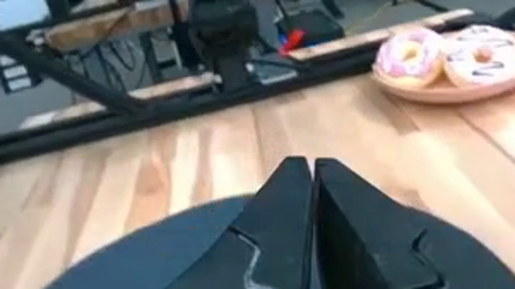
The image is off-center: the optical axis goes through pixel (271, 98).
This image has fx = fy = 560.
1. Express the location of the pink donut relative to the camera as a 3D vector in meters, with the axes being x right, y down, z forward.
(0.174, -0.049, 0.662)
